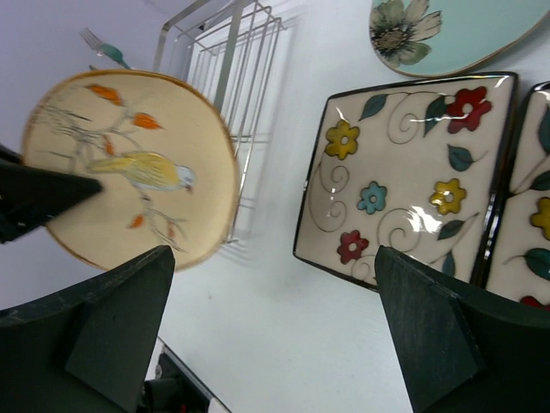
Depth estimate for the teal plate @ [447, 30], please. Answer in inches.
13.1 in
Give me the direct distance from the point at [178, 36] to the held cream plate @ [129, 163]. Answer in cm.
54.6 cm
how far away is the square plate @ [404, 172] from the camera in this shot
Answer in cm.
33.2 cm
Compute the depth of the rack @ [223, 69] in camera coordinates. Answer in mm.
460 mm
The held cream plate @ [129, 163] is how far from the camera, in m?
0.314 m
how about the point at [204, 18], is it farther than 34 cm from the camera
yep
